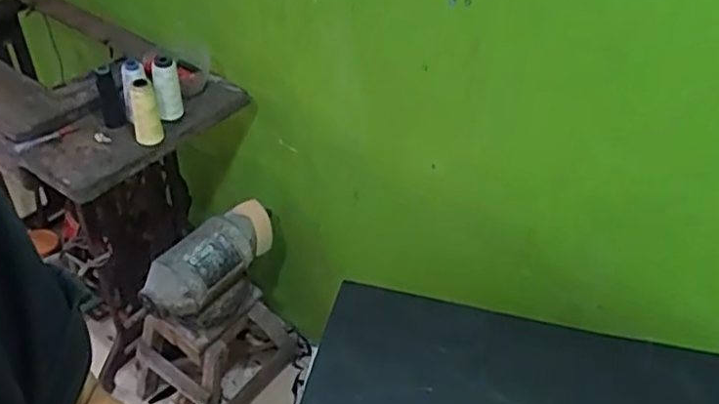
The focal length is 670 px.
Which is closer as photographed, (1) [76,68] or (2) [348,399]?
(2) [348,399]

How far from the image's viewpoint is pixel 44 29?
5.422 feet

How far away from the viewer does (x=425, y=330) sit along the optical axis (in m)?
0.86

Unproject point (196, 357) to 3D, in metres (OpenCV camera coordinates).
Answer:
(-0.333, 0.319, 1.362)

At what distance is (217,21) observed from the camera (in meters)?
1.31

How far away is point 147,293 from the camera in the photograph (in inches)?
48.45

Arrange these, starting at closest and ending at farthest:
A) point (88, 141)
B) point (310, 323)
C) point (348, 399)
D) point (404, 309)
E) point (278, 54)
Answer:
point (348, 399) < point (404, 309) < point (88, 141) < point (278, 54) < point (310, 323)

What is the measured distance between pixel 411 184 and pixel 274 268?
0.53 m

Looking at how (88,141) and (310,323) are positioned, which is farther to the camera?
(310,323)

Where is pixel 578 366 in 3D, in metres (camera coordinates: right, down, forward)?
(0.262, 0.196, 0.797)

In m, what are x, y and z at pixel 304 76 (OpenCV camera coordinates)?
(-0.106, -0.241, 1.278)

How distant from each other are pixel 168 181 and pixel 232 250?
335 mm

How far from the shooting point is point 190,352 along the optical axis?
4.446 feet

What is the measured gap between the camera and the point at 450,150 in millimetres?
1140

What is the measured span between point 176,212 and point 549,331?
97.9 centimetres

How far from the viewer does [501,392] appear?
30.26 inches

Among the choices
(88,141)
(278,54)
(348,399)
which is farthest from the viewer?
(278,54)

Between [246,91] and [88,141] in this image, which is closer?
[88,141]

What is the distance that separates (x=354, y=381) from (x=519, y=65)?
456 mm

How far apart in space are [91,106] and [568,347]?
2.914 feet

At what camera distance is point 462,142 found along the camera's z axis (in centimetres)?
111.7

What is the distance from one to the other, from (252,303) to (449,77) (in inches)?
25.88

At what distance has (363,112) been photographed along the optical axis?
4.045 feet
